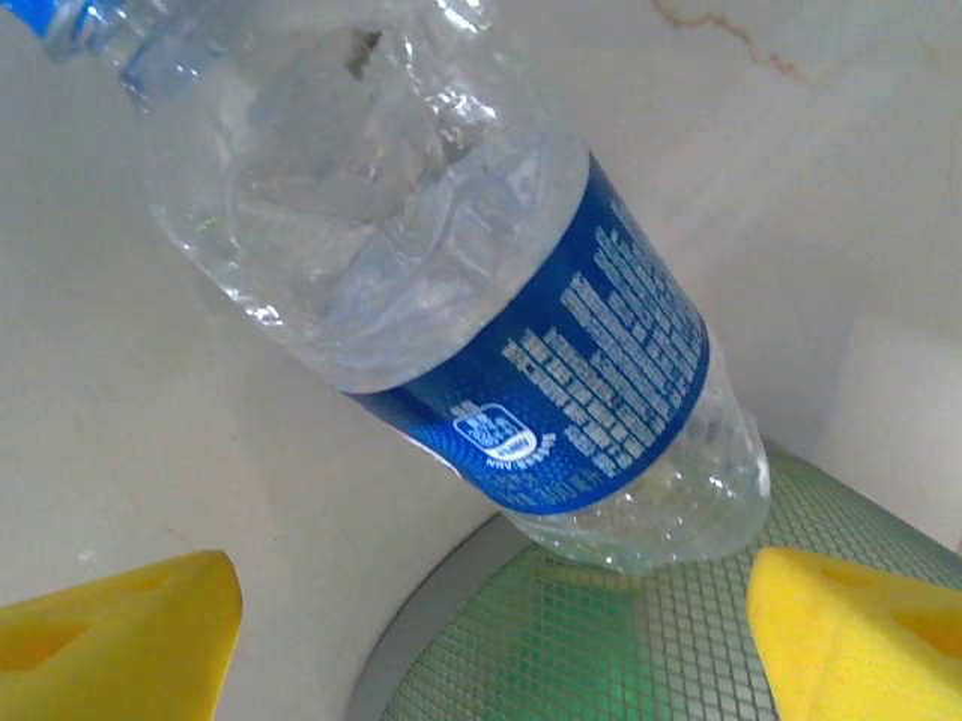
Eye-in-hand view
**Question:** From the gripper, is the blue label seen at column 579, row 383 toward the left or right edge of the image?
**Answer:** right

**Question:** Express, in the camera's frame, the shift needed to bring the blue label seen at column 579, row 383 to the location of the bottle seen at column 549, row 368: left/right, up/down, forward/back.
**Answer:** left by 0.005 m, up by 0.002 m and back by 0.003 m

